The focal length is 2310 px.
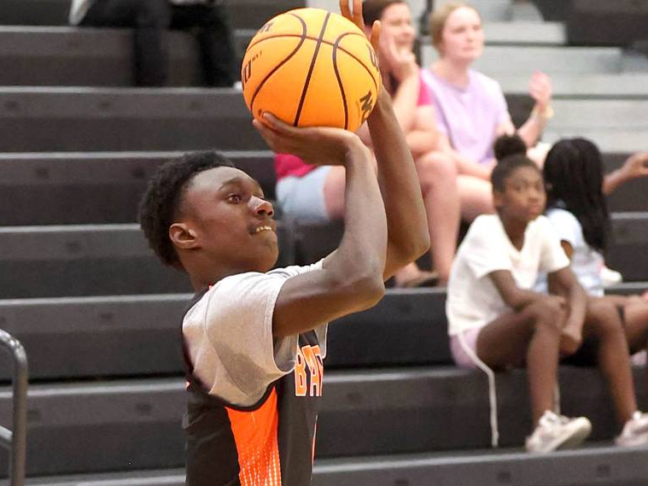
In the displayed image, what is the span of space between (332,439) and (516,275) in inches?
36.4

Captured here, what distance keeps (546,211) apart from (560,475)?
145cm

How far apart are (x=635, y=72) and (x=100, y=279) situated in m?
4.60

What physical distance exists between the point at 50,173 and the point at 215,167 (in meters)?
4.59

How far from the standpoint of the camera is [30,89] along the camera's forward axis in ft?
30.3

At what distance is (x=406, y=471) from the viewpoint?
7.55m

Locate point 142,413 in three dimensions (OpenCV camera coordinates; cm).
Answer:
(-60, 56, 760)

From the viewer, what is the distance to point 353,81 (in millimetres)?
4200

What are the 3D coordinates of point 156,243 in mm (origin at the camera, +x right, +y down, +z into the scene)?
(-316, 2, 4362)

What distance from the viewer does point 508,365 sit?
8216mm

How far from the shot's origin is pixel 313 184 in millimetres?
8639

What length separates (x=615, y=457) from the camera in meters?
7.97

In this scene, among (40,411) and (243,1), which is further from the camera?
(243,1)

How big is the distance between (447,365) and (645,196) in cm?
216

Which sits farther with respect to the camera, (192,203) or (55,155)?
(55,155)

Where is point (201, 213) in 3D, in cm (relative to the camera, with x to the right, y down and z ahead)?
(-22, -5, 413)

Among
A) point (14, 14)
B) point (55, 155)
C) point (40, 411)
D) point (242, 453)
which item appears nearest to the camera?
point (242, 453)

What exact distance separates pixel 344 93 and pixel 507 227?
167 inches

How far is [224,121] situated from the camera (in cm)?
958

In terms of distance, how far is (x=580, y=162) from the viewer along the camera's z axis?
8.80 meters

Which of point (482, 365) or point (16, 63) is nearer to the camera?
point (482, 365)

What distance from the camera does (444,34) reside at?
31.4 ft

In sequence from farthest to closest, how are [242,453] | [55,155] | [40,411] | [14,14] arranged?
1. [14,14]
2. [55,155]
3. [40,411]
4. [242,453]
